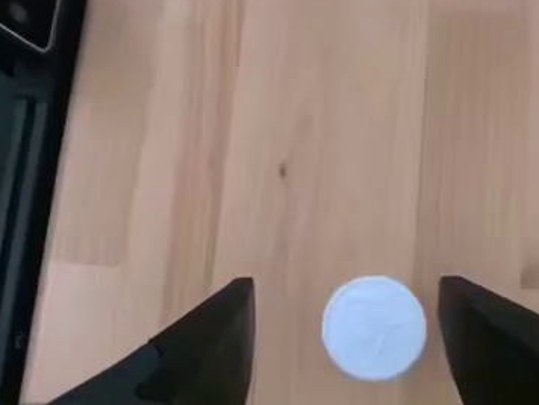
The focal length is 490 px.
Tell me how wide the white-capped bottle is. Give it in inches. about 1.3in
